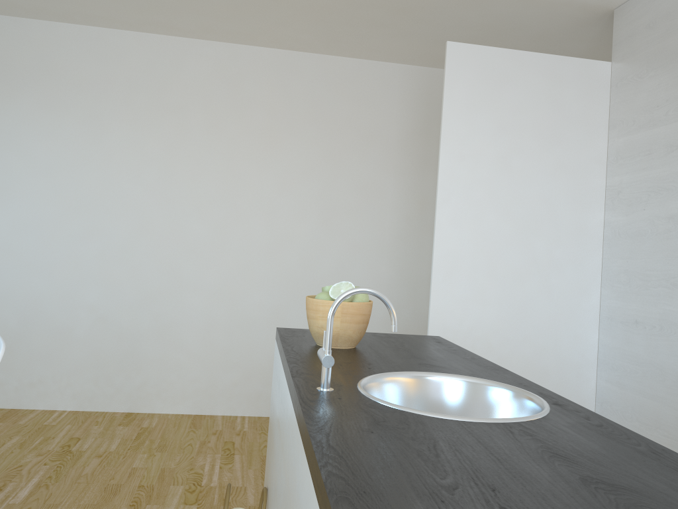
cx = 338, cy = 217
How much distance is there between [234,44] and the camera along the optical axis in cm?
433

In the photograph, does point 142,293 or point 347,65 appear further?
point 347,65

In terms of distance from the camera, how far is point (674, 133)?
2.74 meters

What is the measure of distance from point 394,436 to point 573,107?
2.77m

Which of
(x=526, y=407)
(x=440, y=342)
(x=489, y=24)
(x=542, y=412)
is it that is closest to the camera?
(x=542, y=412)

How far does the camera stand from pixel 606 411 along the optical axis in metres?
3.08

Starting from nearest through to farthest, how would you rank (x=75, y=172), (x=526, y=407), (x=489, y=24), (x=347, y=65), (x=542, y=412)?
(x=542, y=412) < (x=526, y=407) < (x=489, y=24) < (x=75, y=172) < (x=347, y=65)

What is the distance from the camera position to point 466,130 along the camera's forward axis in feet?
10.3

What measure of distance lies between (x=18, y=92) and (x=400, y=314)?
10.4 feet

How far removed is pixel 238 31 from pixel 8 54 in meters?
1.62

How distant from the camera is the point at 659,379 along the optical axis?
8.88 ft

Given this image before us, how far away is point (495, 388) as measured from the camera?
1.38 m

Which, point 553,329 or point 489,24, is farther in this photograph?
point 489,24

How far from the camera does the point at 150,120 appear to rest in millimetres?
4217

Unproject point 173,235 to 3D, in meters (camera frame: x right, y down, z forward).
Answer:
(-1.19, 0.13, 4.21)

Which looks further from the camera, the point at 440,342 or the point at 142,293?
the point at 142,293

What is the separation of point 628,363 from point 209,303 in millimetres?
2711

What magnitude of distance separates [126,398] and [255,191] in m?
1.72

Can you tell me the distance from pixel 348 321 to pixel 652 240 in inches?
74.1

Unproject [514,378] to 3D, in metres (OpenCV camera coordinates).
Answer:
(0.44, 0.40, 1.48)

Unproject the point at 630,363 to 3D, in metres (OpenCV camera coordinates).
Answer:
(1.45, 0.73, 2.92)

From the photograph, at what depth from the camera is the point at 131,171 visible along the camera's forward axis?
165 inches

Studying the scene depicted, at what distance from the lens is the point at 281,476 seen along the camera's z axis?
1347mm
